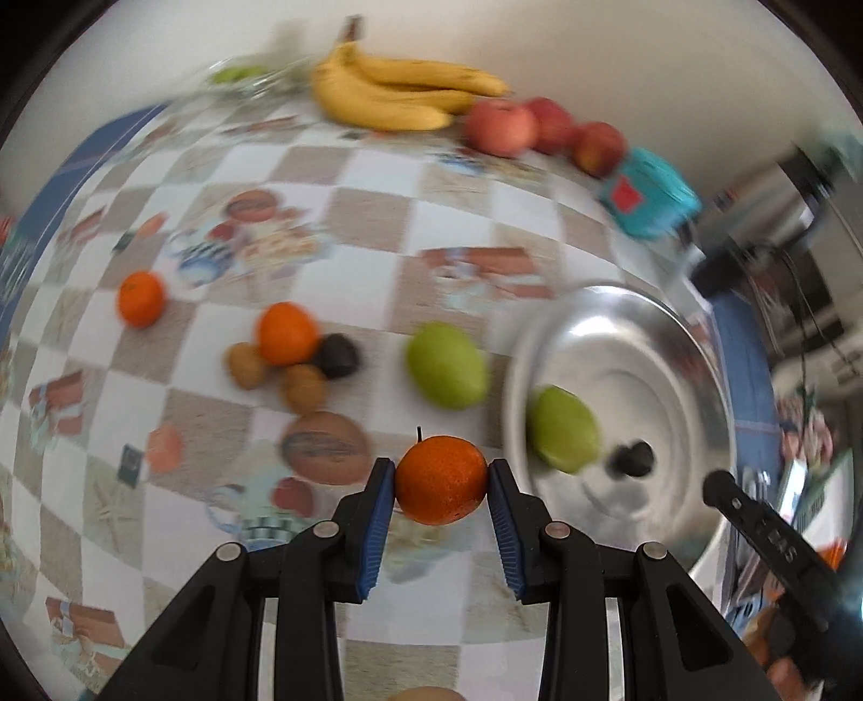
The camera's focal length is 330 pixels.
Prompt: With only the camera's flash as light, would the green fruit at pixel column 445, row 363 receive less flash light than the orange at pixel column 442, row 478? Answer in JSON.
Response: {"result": "yes"}

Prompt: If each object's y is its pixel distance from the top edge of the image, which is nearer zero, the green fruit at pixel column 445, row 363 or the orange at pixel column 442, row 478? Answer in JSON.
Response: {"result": "the green fruit"}

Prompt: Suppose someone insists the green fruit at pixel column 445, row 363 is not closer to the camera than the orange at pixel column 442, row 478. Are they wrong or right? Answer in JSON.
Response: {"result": "right"}

